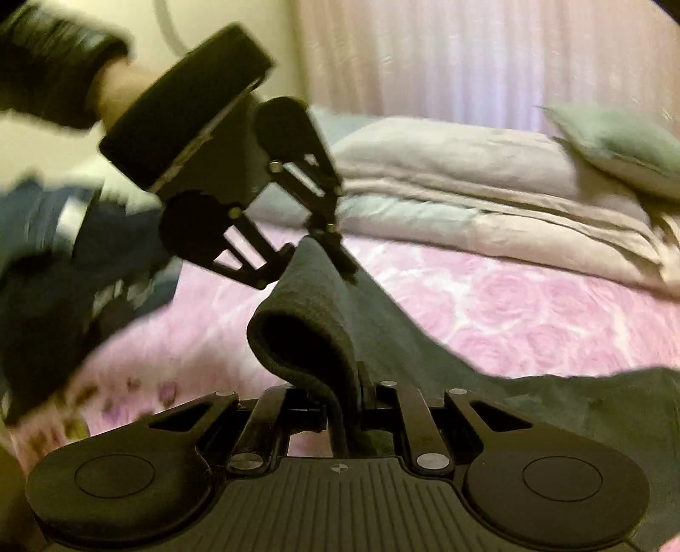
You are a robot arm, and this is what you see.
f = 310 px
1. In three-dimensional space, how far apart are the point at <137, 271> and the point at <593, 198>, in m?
0.890 meters
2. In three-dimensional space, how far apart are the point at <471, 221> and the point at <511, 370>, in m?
0.280 meters
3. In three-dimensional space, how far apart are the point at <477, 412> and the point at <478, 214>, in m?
0.511 meters
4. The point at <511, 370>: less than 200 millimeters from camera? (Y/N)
N
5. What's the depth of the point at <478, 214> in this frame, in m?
0.505 meters
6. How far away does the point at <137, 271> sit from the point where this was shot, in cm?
54.7 centimeters
